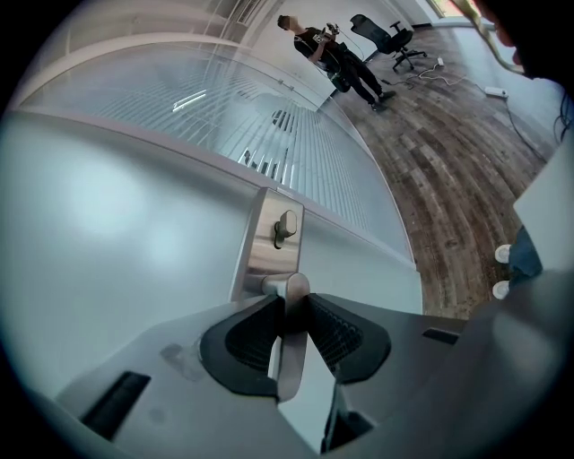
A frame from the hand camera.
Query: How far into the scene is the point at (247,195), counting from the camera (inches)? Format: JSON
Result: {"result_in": 8.8}
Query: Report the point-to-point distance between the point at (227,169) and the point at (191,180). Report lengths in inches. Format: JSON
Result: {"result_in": 2.4}
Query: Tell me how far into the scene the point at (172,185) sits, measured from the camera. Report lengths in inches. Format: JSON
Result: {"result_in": 6.8}
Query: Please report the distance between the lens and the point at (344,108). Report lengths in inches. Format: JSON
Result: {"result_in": 83.2}
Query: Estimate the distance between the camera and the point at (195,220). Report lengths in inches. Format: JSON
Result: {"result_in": 7.1}
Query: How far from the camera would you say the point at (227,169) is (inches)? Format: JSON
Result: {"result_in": 8.0}
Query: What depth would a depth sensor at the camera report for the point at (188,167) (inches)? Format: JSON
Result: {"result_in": 6.8}
